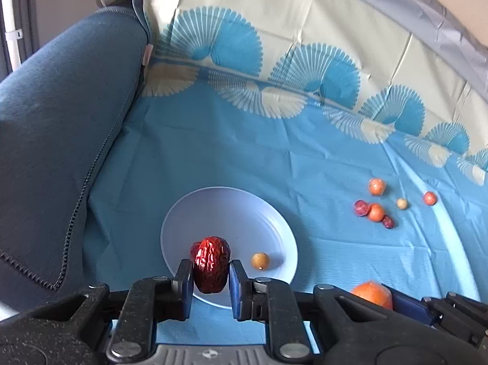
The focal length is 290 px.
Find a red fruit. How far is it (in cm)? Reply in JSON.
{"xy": [211, 269], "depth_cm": 13.6}
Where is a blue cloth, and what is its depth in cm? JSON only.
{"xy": [181, 142], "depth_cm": 52.9}
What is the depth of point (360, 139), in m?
0.675
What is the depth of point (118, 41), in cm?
48.9
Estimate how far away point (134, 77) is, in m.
0.570
